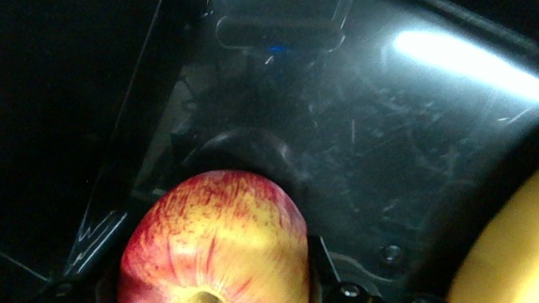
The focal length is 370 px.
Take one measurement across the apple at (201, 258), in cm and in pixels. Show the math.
True size ≈ 6.8 cm
Edges: (121, 258), (307, 258)
Apparent size = 307 - 121 = 186 px
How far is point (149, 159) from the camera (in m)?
0.182
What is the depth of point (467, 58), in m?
0.152
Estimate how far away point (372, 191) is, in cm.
17.1
